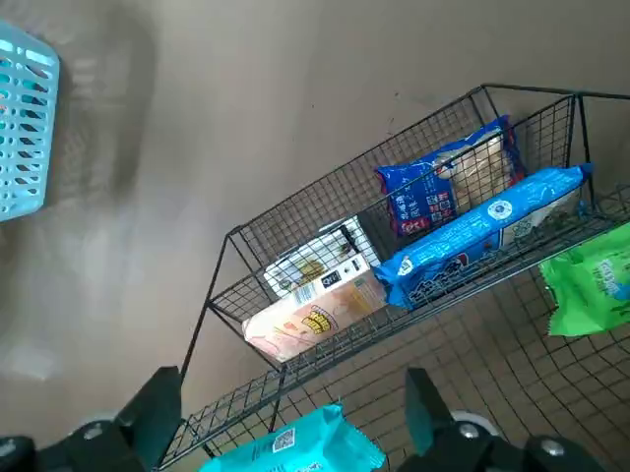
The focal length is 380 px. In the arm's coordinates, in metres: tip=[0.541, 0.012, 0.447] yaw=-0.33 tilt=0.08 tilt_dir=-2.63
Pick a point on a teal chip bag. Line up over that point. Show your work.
Teal chip bag: pixel (320, 442)
Going straight down, the gripper lands at: (327, 222)
Error right in the picture ≈ 0.006 m
Error up in the picture ≈ -0.083 m
Picture right, in the arm's axes = (cos(yaw), sin(yaw)) = (cos(-0.33), sin(-0.33)) = (0.946, -0.324)
Picture up, in the arm's axes = (-sin(yaw), cos(yaw)) = (0.324, 0.946)
Move = error right × picture right + error up × picture up = 0.006 × (0.946, -0.324) + (-0.083) × (0.324, 0.946) = (-0.021, -0.080) m
New position = tip + move = (0.541, 0.012) + (-0.021, -0.080) = (0.520, -0.068) m
Length of the move = √((-0.021)² + (-0.080)²) = 0.083 m
Lined up already (within 0.02 m)? 0.083 ≥ 0.02, so no
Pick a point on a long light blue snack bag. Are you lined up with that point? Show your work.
Long light blue snack bag: pixel (440, 256)
Going straight down, the gripper lands at: (327, 222)
Error right in the picture ≈ 0.121 m
Error up in the picture ≈ -0.006 m
Picture right, in the arm's axes = (cos(yaw), sin(yaw)) = (cos(-0.33), sin(-0.33)) = (0.946, -0.324)
Picture up, in the arm's axes = (-sin(yaw), cos(yaw)) = (0.324, 0.946)
Move = error right × picture right + error up × picture up = 0.121 × (0.946, -0.324) + (-0.006) × (0.324, 0.946) = (0.113, -0.045) m
New position = tip + move = (0.541, 0.012) + (0.113, -0.045) = (0.654, -0.033) m
Length of the move = √(0.113² + (-0.045)²) = 0.122 m
Lined up (within 0.02 m)? 0.122 ≥ 0.02, so no
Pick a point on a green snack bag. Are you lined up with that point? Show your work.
Green snack bag: pixel (587, 277)
Going straight down, the gripper lands at: (327, 222)
Error right in the picture ≈ 0.147 m
Error up in the picture ≈ 0.024 m, ignoring height (the point only appears below the landing spot because of the viewpoint)
Picture right, in the arm's axes = (cos(yaw), sin(yaw)) = (cos(-0.33), sin(-0.33)) = (0.946, -0.324)
Picture up, in the arm's axes = (-sin(yaw), cos(yaw)) = (0.324, 0.946)
Move = error right × picture right + error up × picture up = 0.147 × (0.946, -0.324) + 0.024 × (0.324, 0.946) = (0.147, -0.025) m
New position = tip + move = (0.541, 0.012) + (0.147, -0.025) = (0.688, -0.013) m
Length of the move = √(0.147² + (-0.025)²) = 0.149 m
Lined up (within 0.02 m)? 0.149 ≥ 0.02, so no
